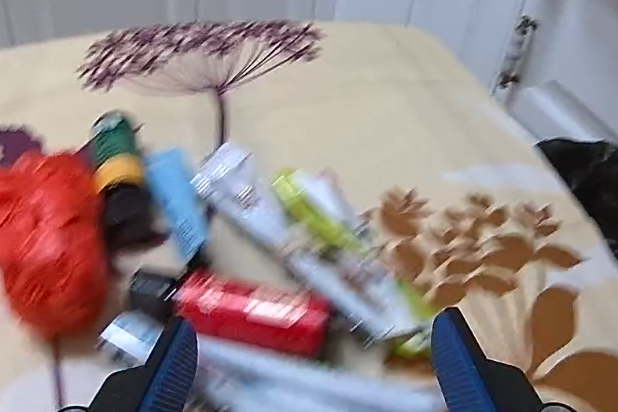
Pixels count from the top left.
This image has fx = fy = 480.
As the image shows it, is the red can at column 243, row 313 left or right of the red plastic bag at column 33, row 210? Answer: right
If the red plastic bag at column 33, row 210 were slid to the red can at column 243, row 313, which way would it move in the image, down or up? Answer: down
